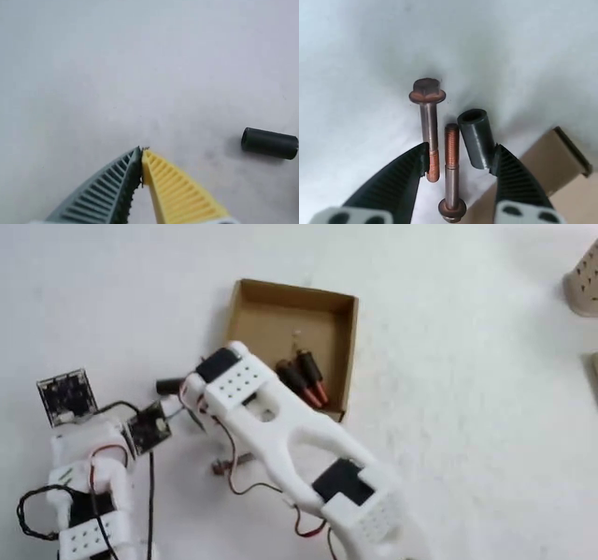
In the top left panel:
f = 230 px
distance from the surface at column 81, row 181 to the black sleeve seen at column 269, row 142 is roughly 138 mm
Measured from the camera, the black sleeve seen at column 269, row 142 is 160 mm away.
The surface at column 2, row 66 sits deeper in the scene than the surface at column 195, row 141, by 52 mm.
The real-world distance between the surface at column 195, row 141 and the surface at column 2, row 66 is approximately 205 mm.
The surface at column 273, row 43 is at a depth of 235 mm.
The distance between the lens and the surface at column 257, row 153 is 174 mm.
